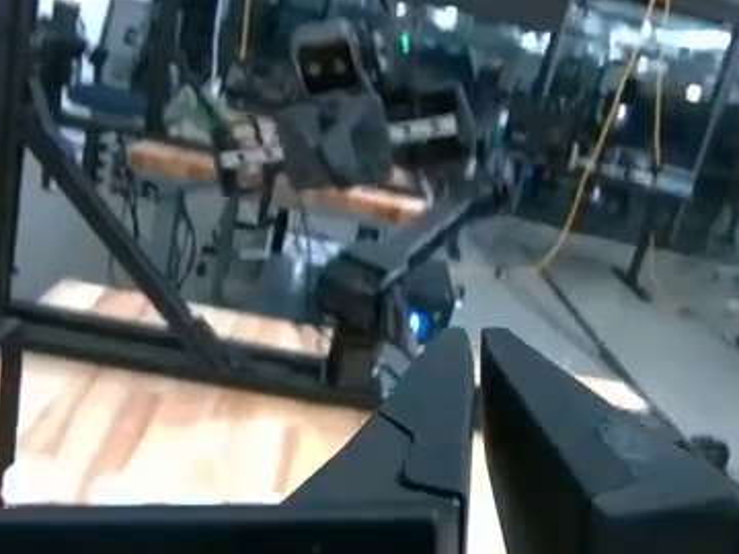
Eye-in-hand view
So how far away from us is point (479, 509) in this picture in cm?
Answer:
58.1 centimetres
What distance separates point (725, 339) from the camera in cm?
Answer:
381.7 centimetres
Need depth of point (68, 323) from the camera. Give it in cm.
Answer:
71.4 centimetres
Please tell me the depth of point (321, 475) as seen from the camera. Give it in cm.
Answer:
6.5 centimetres
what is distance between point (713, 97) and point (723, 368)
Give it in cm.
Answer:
174.0 centimetres
